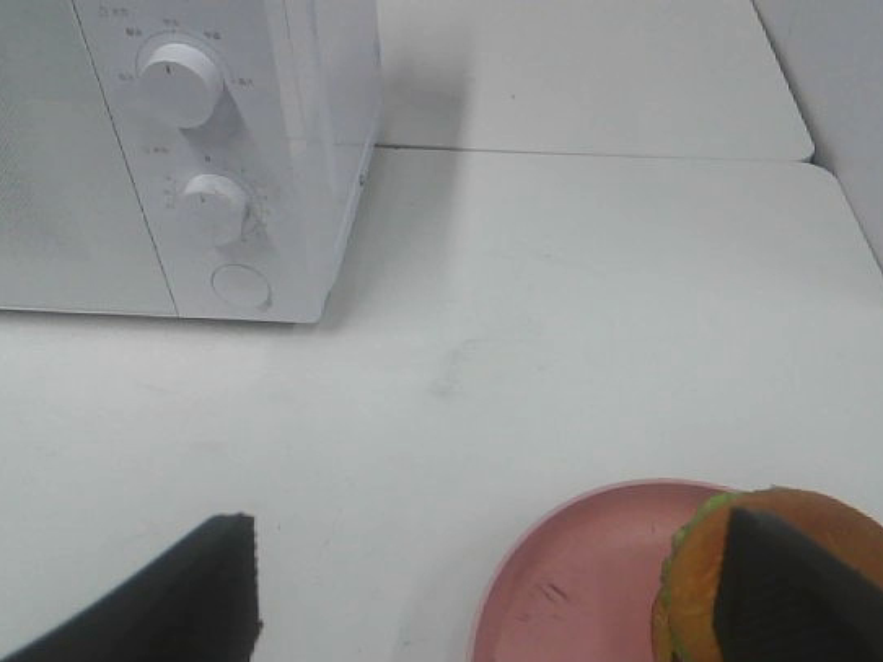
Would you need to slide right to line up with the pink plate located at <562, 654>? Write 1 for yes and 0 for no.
1
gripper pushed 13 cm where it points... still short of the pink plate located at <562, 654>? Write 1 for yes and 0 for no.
1
